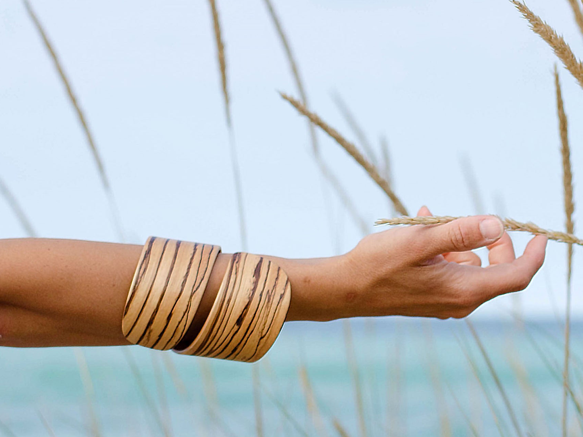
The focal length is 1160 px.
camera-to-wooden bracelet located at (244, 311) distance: 0.795 m
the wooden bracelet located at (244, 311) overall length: 0.075 m
